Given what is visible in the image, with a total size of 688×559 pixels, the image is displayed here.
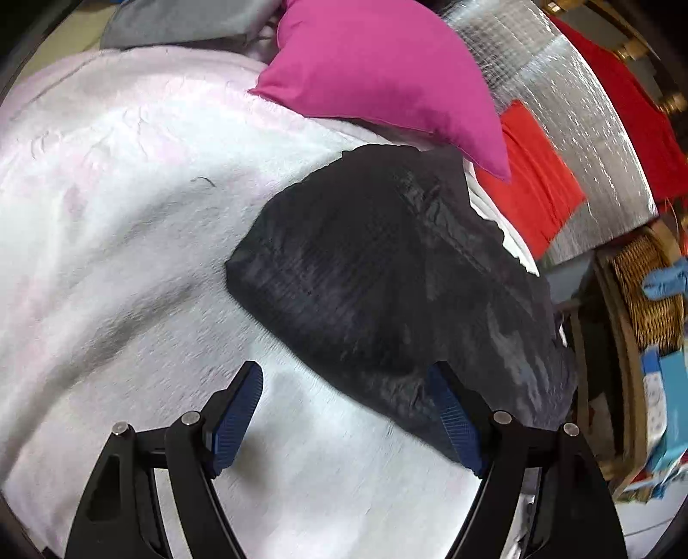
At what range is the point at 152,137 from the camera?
0.13 metres

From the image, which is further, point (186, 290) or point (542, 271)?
point (542, 271)

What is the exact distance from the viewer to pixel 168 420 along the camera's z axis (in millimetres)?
97

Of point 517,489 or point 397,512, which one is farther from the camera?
point 397,512

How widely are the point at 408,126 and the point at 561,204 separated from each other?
26.84 inches

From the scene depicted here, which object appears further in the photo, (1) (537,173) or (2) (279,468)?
(1) (537,173)

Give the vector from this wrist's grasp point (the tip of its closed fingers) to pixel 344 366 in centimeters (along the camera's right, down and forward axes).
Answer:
(0.1, 0.6, 1.9)

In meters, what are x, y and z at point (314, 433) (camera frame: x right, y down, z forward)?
(-0.017, 0.081, 0.139)

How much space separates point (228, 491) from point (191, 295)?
0.11 m

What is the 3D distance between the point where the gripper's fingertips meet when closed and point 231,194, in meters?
0.13

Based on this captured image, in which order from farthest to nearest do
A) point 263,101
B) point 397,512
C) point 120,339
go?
point 263,101, point 397,512, point 120,339

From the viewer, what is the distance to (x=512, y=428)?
6.3cm

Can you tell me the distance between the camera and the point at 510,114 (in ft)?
1.75

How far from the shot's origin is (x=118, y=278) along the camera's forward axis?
99mm

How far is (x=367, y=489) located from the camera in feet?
0.45

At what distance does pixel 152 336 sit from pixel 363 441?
5.47 inches

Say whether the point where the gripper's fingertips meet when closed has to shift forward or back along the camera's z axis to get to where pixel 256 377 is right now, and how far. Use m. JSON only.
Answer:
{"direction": "back", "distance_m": 0.026}

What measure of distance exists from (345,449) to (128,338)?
13.8 cm

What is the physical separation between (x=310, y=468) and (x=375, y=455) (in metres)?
0.05

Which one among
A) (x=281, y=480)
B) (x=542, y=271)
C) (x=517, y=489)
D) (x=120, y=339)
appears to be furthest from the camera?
(x=542, y=271)

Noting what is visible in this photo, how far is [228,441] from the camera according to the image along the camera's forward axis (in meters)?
0.07

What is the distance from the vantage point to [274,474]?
11.6 cm

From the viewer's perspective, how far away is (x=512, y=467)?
48 millimetres

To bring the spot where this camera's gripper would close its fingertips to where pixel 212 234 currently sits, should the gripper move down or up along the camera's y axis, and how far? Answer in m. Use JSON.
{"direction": "up", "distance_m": 0.071}

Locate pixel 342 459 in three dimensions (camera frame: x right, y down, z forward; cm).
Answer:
(-0.1, 10.0, 14.0)

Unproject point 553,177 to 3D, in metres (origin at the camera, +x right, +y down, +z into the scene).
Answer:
(0.641, -0.363, 0.557)

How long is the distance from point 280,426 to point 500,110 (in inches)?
36.75
